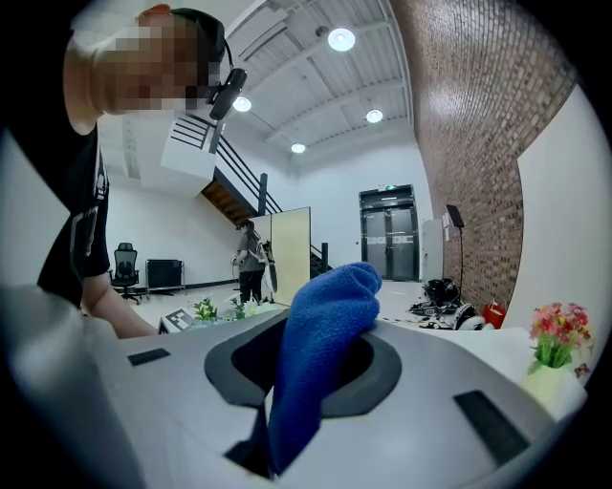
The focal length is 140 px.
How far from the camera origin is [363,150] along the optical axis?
189.74 inches

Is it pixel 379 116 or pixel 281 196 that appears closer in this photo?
pixel 379 116

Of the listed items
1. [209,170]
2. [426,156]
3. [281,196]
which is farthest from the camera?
[281,196]

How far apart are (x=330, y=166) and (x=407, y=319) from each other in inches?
226.75

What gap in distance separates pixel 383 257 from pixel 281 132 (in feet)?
19.743

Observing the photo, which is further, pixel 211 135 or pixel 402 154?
pixel 402 154

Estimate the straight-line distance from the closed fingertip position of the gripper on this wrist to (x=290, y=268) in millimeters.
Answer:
2538

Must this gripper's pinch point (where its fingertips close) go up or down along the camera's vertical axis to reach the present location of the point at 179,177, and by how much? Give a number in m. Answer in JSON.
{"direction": "up", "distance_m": 1.321}

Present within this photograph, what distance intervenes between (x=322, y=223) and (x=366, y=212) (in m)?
1.737

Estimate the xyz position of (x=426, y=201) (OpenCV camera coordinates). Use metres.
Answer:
(3.803, -1.251, 3.717)

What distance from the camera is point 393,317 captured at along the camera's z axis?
1919 millimetres

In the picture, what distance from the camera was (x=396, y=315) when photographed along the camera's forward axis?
6.440 ft

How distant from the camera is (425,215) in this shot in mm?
3748

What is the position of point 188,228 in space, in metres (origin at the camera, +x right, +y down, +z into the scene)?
(-3.127, -0.308, 3.201)

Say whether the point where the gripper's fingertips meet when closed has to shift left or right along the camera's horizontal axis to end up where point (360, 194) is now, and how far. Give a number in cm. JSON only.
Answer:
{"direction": "right", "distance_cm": 199.7}

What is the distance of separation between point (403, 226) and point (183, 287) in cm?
659.3

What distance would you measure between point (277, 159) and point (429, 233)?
627.8 cm

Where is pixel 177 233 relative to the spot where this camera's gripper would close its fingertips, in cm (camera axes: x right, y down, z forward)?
(-328.5, -22.6, 284.0)

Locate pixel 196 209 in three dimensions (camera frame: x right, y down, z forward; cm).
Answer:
(-303.9, -85.0, 337.3)

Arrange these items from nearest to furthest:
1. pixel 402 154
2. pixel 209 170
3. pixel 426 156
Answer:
pixel 209 170 < pixel 426 156 < pixel 402 154

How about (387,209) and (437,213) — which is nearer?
(437,213)

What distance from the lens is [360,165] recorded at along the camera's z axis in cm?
490.3

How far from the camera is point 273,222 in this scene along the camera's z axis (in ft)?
9.307

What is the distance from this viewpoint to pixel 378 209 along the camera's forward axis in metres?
4.710

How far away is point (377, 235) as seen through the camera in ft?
15.522

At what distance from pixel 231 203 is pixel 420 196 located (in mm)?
5706

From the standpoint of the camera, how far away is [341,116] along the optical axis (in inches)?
168.69
